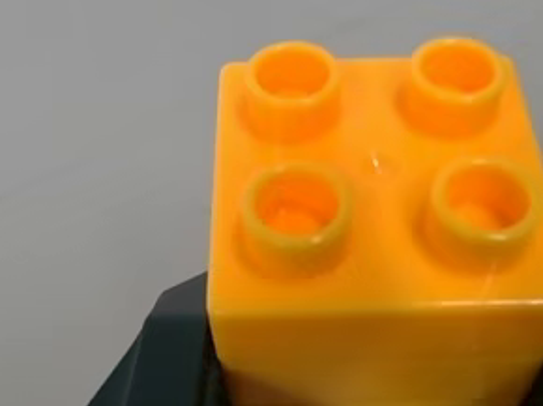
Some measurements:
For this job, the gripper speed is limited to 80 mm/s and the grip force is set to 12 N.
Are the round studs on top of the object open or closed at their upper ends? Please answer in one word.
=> Open
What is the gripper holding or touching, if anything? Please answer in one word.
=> Brick
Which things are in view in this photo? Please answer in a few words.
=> Orange toy brick, dark gripper part, grey surface
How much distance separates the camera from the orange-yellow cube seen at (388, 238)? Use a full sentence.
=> In camera coordinates, the orange-yellow cube seen at (388, 238) has a depth of 69 millimetres.
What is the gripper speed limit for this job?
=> The gripper speed limit for this job is 80 mm/s.
